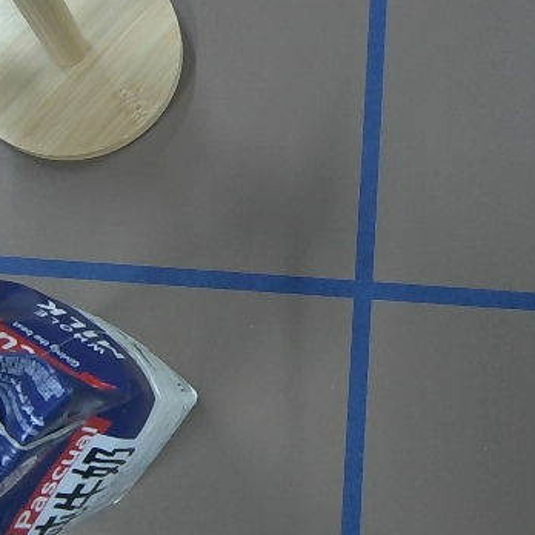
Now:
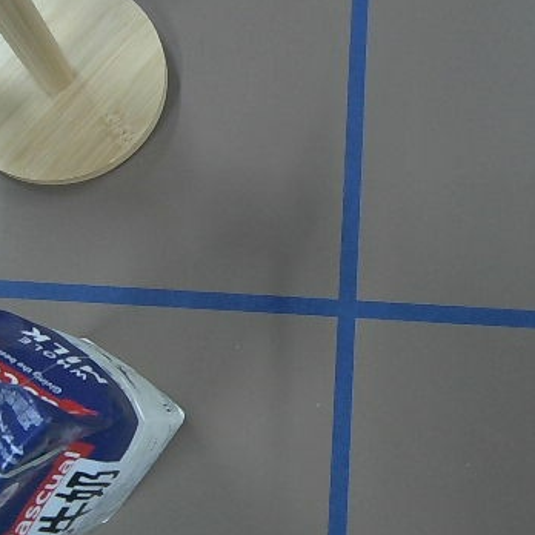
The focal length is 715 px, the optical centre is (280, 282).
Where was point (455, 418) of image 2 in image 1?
[472, 403]
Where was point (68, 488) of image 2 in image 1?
[84, 464]
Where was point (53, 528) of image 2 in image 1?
[68, 505]
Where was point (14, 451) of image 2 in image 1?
[34, 422]
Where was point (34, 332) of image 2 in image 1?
[50, 306]
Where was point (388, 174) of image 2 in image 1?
[406, 154]
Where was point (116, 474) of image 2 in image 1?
[131, 451]
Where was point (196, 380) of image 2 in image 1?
[209, 360]
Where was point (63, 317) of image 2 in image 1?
[75, 294]
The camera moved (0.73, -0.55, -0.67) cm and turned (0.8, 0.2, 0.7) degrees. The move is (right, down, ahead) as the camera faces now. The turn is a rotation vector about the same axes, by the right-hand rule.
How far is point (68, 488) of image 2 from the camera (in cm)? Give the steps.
Match in image 1: (84, 464)
Lens distortion: small
Without the rotation = (84, 464) rotated by (-0.8, -0.2, -0.7) degrees = (83, 477)
Shift in x = 83 - 68 = 15 px
Pixels from centre = 83 - 280 = -197 px
Depth = (focal length * move right - pixels from centre * move ahead) / shift = (715 * 0.73 - (-197) * (-0.67)) / 15 = (521.95 - 131.99) / 15 = 389.96 / 15 = 26.0 cm
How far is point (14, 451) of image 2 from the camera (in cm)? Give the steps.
Match in image 1: (34, 422)
Lens distortion: small
Without the rotation = (34, 422) rotated by (-0.8, -0.2, -0.7) degrees = (32, 436)
Shift in x = 32 - 14 = 18 px
Pixels from centre = 32 - 280 = -248 px
Depth = (focal length * move right - pixels from centre * move ahead) / shift = (715 * 0.73 - (-248) * (-0.67)) / 18 = (521.95 - 166.16) / 18 = 355.79 / 18 = 19.8 cm
